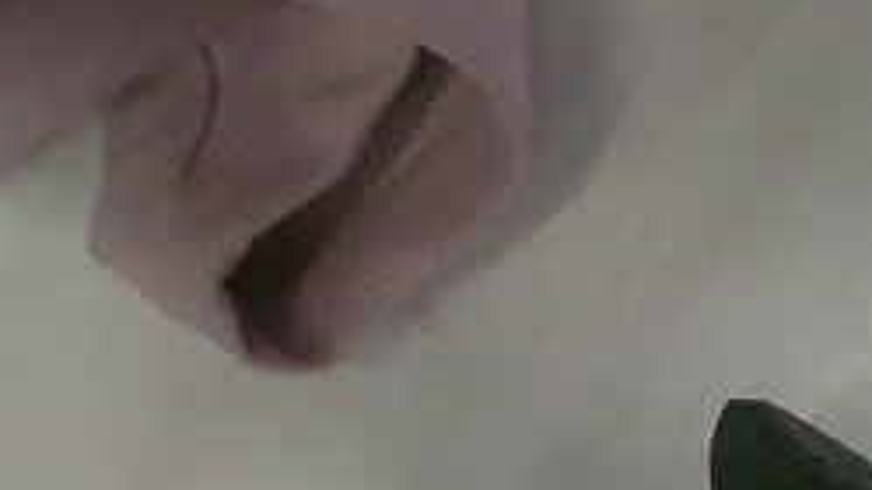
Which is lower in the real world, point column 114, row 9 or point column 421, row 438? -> Point column 421, row 438.
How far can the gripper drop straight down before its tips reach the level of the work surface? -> 53 millimetres.
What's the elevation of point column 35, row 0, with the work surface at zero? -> 53 millimetres.
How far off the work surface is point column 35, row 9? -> 53 millimetres.
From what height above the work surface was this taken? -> 184 millimetres.
